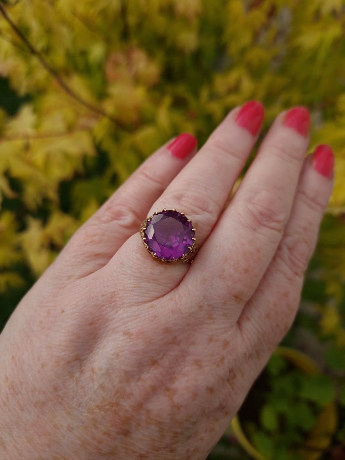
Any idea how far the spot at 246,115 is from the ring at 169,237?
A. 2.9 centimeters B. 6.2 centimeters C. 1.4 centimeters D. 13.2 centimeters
B

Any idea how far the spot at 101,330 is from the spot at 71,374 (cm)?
1.6 centimeters

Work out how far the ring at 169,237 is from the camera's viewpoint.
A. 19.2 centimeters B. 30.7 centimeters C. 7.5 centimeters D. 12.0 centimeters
D

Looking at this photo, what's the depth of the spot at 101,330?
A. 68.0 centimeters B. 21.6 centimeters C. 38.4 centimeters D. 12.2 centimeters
D

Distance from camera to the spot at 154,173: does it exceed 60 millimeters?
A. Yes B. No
A

